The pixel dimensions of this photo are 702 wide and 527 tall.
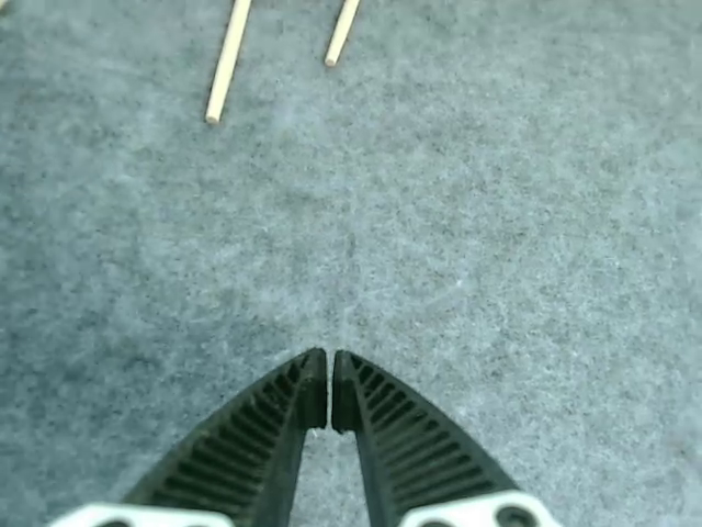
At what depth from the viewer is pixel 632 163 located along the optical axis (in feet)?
0.770

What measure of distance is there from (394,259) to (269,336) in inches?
2.20

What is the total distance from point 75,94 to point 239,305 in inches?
4.36

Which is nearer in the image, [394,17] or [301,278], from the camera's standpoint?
[301,278]

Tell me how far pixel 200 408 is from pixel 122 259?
0.196 feet

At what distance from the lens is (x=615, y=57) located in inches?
10.36

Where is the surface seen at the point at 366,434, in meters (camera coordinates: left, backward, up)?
(0.000, -0.098, -0.034)

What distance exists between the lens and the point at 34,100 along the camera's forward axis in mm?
193

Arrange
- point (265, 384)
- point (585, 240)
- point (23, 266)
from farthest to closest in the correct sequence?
point (585, 240), point (23, 266), point (265, 384)

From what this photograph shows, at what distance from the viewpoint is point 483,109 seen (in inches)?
9.14

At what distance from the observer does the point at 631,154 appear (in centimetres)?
23.7

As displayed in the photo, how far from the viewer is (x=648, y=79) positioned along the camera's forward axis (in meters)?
0.260

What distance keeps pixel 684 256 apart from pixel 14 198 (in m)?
0.270

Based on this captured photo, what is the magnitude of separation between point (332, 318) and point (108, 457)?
0.266 ft

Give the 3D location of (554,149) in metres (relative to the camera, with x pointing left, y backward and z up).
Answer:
(-0.086, -0.229, 0.052)

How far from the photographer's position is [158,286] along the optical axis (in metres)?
0.173

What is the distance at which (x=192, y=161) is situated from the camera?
19.4cm

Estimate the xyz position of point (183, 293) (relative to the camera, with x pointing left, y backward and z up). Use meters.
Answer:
(0.064, -0.173, -0.011)

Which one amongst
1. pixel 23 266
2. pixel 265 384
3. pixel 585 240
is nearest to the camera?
pixel 265 384

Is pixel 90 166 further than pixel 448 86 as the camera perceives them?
No

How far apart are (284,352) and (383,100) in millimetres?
122

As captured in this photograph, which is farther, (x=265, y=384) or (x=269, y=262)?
(x=269, y=262)

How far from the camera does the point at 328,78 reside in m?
0.223
